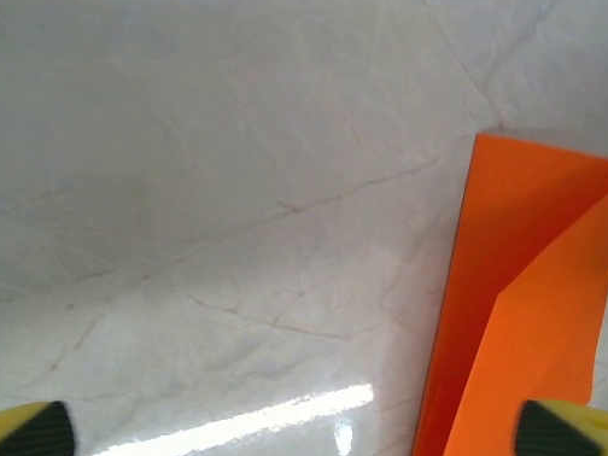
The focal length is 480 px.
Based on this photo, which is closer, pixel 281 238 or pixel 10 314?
pixel 10 314

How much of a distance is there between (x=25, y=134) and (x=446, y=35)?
150 millimetres

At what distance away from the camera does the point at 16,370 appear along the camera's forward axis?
0.130 meters

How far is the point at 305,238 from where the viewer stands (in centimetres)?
16.4

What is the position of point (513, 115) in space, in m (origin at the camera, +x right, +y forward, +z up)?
(0.086, 0.199, 0.046)

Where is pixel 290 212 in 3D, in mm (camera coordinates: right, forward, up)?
(-5, 161, 5)

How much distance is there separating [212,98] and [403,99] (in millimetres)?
71

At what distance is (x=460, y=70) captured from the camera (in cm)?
18.7

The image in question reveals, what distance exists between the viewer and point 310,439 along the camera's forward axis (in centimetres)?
16.8

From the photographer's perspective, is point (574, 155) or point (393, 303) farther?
point (574, 155)

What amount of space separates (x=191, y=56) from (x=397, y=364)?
13.2 centimetres

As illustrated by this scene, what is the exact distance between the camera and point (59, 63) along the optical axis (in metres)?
0.132

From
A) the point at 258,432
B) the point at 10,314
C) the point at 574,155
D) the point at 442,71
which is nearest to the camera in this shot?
the point at 10,314

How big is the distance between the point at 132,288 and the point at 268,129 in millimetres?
67

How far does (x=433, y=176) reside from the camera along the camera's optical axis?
0.605 feet

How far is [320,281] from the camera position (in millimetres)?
167

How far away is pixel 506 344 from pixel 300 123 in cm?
10.5

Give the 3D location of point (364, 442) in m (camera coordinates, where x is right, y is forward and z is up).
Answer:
(0.023, 0.177, -0.081)

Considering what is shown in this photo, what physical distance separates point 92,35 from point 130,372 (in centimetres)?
10.0

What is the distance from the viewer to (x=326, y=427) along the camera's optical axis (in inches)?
6.71

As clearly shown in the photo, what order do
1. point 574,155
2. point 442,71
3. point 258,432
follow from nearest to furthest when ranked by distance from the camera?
point 258,432, point 442,71, point 574,155

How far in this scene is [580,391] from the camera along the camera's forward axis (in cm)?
22.1

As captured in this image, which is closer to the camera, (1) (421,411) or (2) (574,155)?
(1) (421,411)
